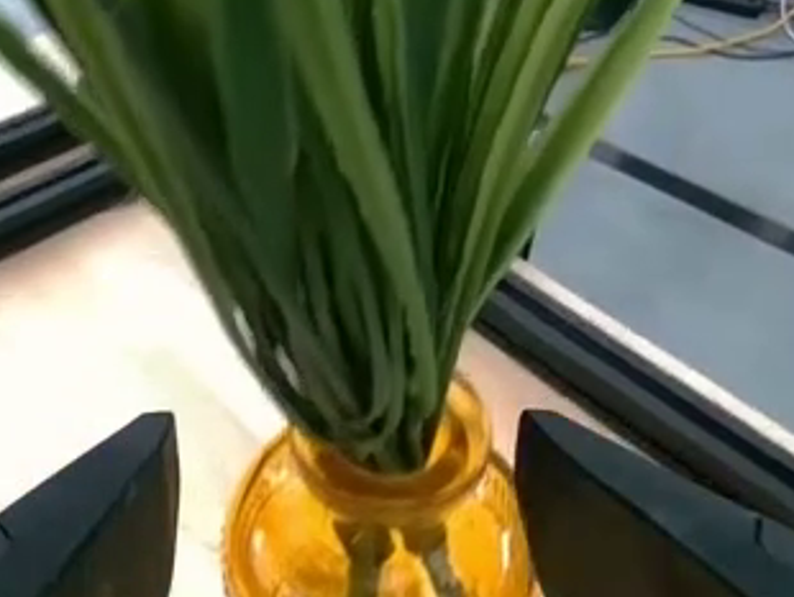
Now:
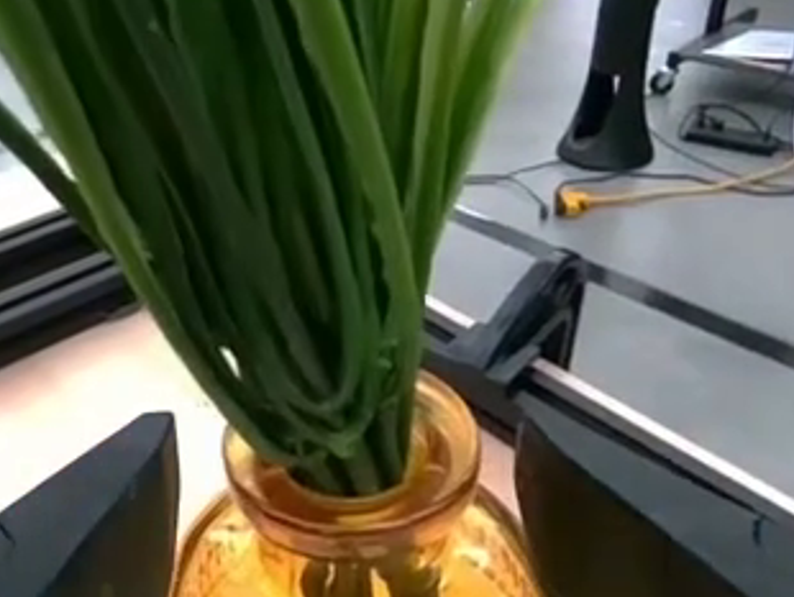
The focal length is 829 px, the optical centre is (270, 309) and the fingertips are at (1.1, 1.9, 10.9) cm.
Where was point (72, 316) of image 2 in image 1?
[79, 205]
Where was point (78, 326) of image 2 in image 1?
[84, 215]
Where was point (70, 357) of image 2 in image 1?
[82, 242]
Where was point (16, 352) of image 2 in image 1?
[30, 237]
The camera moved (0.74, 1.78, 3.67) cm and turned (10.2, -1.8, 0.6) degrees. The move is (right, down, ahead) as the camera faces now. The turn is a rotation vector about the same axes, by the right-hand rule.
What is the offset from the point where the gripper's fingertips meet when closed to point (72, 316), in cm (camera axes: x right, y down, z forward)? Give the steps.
Match in image 1: (79, 205)
Lens distortion: small
Corrected for the turn = (79, 205) rotated by (-10.2, 1.8, -0.6) degrees = (107, 355)
Disparity in y = 355 − 316 = 39 px
Pixels from centre = 355 − 309 = 46 px
Depth = (focal length × move down − pixels from centre × move ahead) ÷ disparity = (829 × 1.78 − 46 × 3.67) ÷ 39 = (1475.62 − 168.82) ÷ 39 = 1306.8 ÷ 39 = 33.5 cm
Right of the camera = (x − centre x) × depth ÷ focal length = (72 − 270) × 33.5 ÷ 829 = -8.0 cm
Down from the camera = (y − centre y) × depth ÷ focal length = (316 − 309) × 33.5 ÷ 829 = 0.3 cm
From the fingertips = (right, down, depth) − fingertips = (-8.0, 0.3, 33.5) − (1.1, 1.9, 10.9) = (-9.1, -1.6, 22.6) cm
Between the fingers? no
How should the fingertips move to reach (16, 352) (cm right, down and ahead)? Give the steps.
Match in image 1: (30, 237)
Lens distortion: small
Corrected for the turn = (30, 237) rotated by (-10.2, 1.8, -0.6) degrees = (58, 387)
Disparity in x = 58 − 16 = 42 px
Pixels from centre = 58 − 270 = -212 px
Depth = (focal length × move right − pixels from centre × move ahead) ÷ disparity = (829 × 0.74 − (-212) × 3.67) ÷ 42 = (613.46 − (-778.04)) ÷ 42 = 1391.5 ÷ 42 = 33.1 cm
Right of the camera = (x − centre x) × depth ÷ focal length = (16 − 270) × 33.1 ÷ 829 = -10.1 cm
Down from the camera = (y − centre y) × depth ÷ focal length = (352 − 309) × 33.1 ÷ 829 = 1.7 cm
From the fingertips = (right, down, depth) − fingertips = (-10.1, 1.7, 33.1) − (1.1, 1.9, 10.9) = (-11.2, -0.2, 22.2) cm
Between the fingers? no
